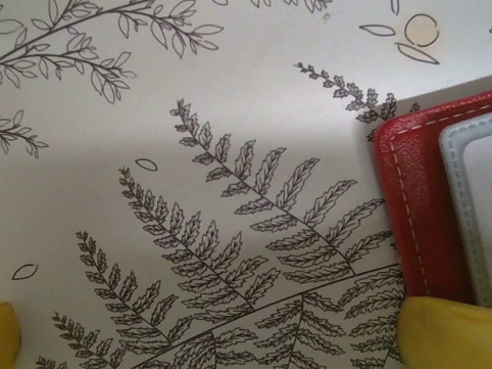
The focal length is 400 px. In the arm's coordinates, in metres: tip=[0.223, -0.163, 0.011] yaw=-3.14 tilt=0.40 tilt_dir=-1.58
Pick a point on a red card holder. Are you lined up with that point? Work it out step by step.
Red card holder: at (408, 154)
Going straight down, the gripper lands at: (214, 315)
Error right in the image ≈ 0.044 m
Error up in the image ≈ 0.037 m
Image right, in the arm's axes = (cos(yaw), sin(yaw)) = (cos(-3.14), sin(-3.14)) = (-1.000, -0.002)
Image up, in the arm's axes = (-sin(yaw), cos(yaw)) = (0.002, -1.000)
Move = error right × image right + error up × image up = 0.044 × (-1.000, -0.002) + 0.037 × (0.002, -1.000) = (-0.044, -0.037) m
Target = tip + move = (0.223, -0.163) + (-0.044, -0.037) = (0.179, -0.200) m
Length of the move = √((-0.044)² + (-0.037)²) = 0.057 m
Lined up (within 0.02 m)? 0.057 ≥ 0.02, so no
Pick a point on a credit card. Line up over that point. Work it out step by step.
Credit card: at (485, 148)
Going straight down, the gripper lands at: (214, 315)
Error right in the image ≈ 0.061 m
Error up in the image ≈ 0.038 m
Image right, in the arm's axes = (cos(yaw), sin(yaw)) = (cos(-3.14), sin(-3.14)) = (-1.000, -0.002)
Image up, in the arm's axes = (-sin(yaw), cos(yaw)) = (0.002, -1.000)
Move = error right × image right + error up × image up = 0.061 × (-1.000, -0.002) + 0.038 × (0.002, -1.000) = (-0.061, -0.038) m
Target = tip + move = (0.223, -0.163) + (-0.061, -0.038) = (0.162, -0.201) m
Length of the move = √((-0.061)² + (-0.038)²) = 0.072 m
Already lined up (within 0.02 m)? 0.072 ≥ 0.02, so no
